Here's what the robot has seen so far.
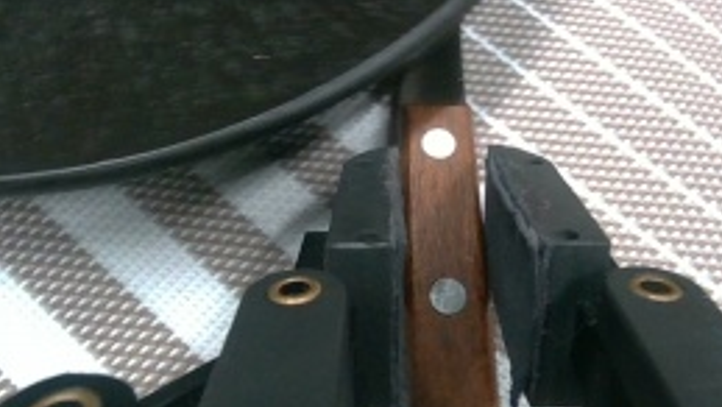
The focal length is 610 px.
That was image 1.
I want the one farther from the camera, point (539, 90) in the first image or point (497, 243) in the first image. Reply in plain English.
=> Point (539, 90) in the first image, by depth.
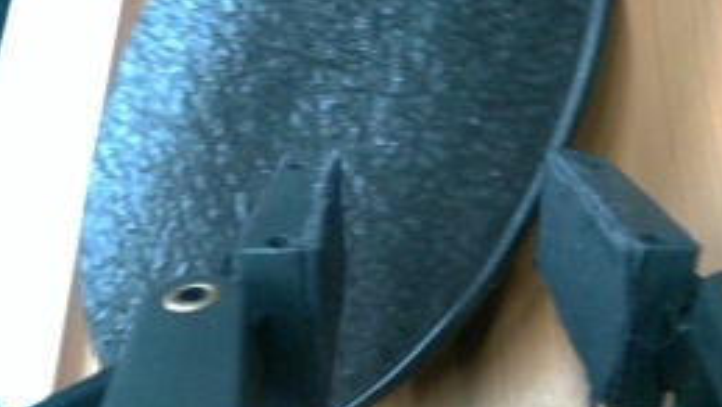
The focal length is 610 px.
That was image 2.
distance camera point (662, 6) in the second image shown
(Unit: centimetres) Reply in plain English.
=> About 12.5 centimeters from the camera.
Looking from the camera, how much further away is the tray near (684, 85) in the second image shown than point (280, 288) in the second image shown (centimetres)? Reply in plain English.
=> By about 3.9 centimeters.
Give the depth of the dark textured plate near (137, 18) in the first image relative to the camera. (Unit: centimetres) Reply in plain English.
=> Roughly 11.1 centimeters from the viewpoint.
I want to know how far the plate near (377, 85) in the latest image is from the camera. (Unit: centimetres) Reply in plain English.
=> About 16.6 centimeters.
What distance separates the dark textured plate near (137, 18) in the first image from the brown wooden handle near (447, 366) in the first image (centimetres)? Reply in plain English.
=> Looks like 8.0 centimeters.
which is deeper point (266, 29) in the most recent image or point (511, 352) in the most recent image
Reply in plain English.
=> Point (266, 29) in the most recent image.
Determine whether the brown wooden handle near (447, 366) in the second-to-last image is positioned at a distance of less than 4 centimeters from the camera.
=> Nope.
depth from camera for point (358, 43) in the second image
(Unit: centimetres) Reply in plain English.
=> That's 17.9 centimeters.
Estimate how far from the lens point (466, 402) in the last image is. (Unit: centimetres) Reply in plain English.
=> The camera is 12.8 centimeters from point (466, 402) in the last image.
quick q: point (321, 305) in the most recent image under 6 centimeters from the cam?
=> Nope.
